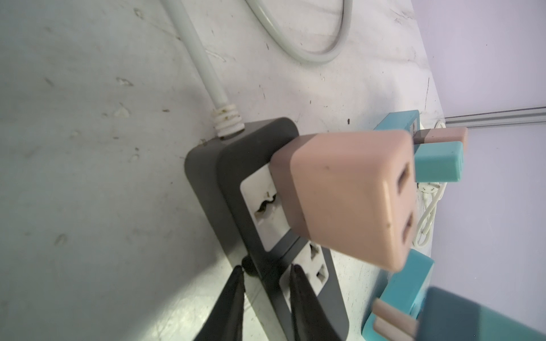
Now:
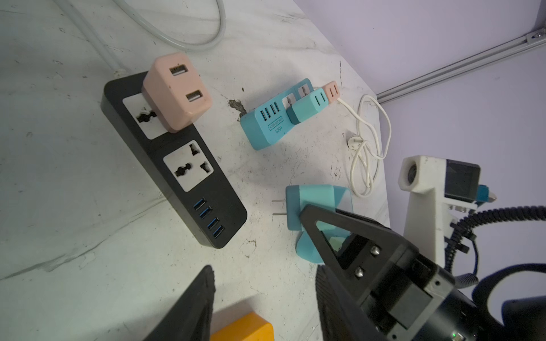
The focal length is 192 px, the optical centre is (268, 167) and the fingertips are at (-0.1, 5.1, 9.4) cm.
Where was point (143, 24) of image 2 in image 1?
[261, 16]
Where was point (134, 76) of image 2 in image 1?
[264, 133]
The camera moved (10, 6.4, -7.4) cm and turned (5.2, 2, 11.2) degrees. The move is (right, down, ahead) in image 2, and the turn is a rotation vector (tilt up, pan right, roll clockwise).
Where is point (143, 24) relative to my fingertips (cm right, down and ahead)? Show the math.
Match in image 1: (261, 16)
Lens distortion: small
Corrected for the turn = (261, 16) rotated by (-5.2, -2, -11.2) degrees = (229, 46)
Parallax in x = 229 - 143 = 86 px
Pixels from centre = 229 - 268 = -39 px
Depth = (focal length * move right - pixels from centre * move ahead) / parallax = (192 * 10 - (-39) * (-7.4)) / 86 = (1920 - 288.6) / 86 = 1631.4 / 86 = 19.0 cm
Right of the camera ~ -12.4 cm
Down from the camera ~ -13.3 cm
From the fingertips = (right, down, depth) - fingertips = (-12.4, -13.3, 19.0) - (-0.1, 5.1, 9.4) = (-12.3, -18.4, 9.6) cm
Would the fingertips close on that exact spot? no
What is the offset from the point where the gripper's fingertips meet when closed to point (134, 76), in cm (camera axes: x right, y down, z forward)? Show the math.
Match in image 1: (264, 133)
Lens distortion: small
Corrected for the turn = (264, 133) rotated by (-5.2, -2, -11.2) degrees = (253, 153)
Parallax in x = 253 - 134 = 119 px
Pixels from centre = 253 - 268 = -15 px
Depth = (focal length * move right - pixels from centre * move ahead) / parallax = (192 * 10 - (-15) * (-7.4)) / 119 = (1920 - 111) / 119 = 1809 / 119 = 15.2 cm
Right of the camera ~ -10.6 cm
Down from the camera ~ -6.8 cm
From the fingertips = (right, down, depth) - fingertips = (-10.6, -6.8, 15.2) - (-0.1, 5.1, 9.4) = (-10.5, -11.9, 5.8) cm
Would the fingertips close on that exact spot? no
